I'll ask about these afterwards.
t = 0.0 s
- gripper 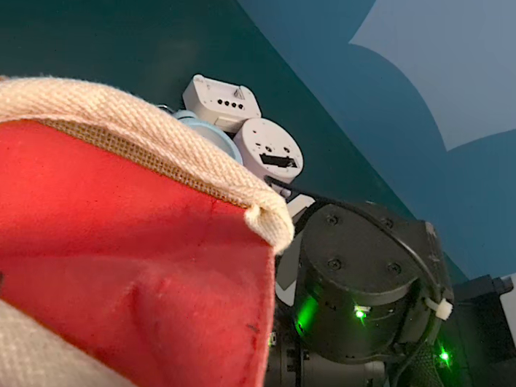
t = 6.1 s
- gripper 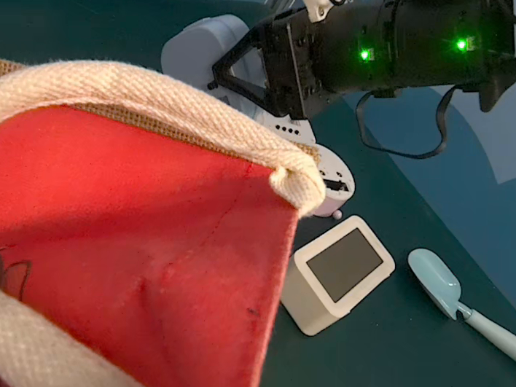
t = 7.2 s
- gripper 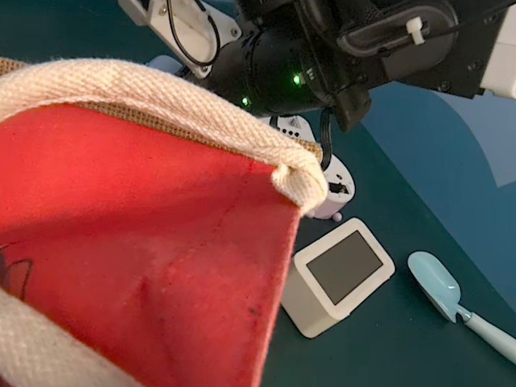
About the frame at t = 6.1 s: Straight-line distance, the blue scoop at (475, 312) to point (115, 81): 23.1 inches.
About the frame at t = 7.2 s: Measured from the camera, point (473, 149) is 27.9 inches away.
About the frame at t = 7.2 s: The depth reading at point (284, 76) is 12.2 inches.
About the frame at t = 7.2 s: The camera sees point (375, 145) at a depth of 30.1 inches.
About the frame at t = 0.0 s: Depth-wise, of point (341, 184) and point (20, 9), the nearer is point (20, 9).
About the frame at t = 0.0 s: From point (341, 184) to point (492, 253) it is 9.3 inches.
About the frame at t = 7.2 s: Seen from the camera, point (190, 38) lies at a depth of 13.9 inches.
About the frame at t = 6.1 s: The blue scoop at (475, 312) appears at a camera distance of 24.5 inches.
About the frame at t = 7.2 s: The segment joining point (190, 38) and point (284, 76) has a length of 3.4 inches.
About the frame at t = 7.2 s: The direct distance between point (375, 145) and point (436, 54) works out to 20.5 inches.
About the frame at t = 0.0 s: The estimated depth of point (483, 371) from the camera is 10.5 inches.
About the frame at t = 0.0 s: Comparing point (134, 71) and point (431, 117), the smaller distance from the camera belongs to point (134, 71).
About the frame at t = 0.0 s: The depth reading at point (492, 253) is 27.5 inches.
